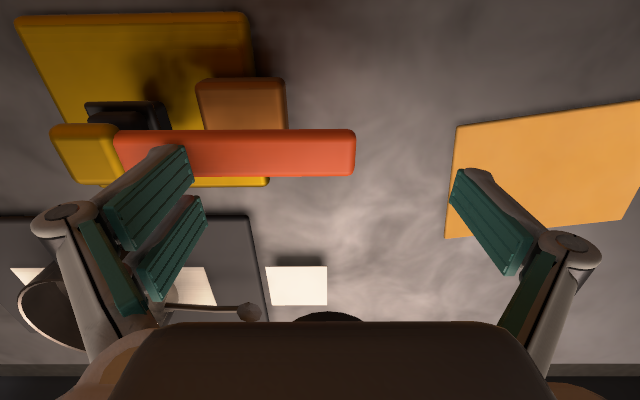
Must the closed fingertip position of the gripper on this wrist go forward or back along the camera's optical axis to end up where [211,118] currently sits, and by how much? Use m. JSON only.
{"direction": "forward", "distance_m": 0.023}

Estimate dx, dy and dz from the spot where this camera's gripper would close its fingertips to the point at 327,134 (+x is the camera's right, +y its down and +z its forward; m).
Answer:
(0.001, -0.022, -0.012)

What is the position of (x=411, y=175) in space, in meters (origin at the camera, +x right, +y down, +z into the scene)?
(0.068, -0.018, 0.209)

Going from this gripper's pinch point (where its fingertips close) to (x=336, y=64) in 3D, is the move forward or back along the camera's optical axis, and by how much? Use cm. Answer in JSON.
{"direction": "forward", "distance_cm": 3.5}

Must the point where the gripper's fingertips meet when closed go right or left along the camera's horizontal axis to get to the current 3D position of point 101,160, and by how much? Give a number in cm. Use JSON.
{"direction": "left", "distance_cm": 9.9}

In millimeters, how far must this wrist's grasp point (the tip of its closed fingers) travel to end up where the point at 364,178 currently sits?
84

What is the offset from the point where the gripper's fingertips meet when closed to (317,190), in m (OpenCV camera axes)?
(-0.004, -0.001, 0.084)

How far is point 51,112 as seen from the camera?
0.184m

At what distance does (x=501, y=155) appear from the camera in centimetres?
19.5

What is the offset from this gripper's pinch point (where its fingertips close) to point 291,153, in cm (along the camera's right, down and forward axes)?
(-1.5, -1.4, -0.9)

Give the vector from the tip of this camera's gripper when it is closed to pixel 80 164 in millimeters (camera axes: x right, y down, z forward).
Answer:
(-110, -9, -7)

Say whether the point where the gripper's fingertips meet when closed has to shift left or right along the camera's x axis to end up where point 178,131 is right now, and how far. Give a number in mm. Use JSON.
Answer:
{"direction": "left", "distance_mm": 65}

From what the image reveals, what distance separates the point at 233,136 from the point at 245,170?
0.053 feet

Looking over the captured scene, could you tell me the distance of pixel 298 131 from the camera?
0.122 m

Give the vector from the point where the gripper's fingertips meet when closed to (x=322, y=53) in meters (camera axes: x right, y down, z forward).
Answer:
(-0.001, -0.080, 0.032)

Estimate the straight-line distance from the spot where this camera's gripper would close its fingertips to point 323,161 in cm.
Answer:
1.3

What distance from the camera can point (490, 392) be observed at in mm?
18

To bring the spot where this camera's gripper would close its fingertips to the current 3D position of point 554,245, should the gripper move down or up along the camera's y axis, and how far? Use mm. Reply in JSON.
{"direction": "down", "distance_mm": 20}

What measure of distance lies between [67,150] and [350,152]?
0.405 ft

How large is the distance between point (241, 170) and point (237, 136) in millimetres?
16
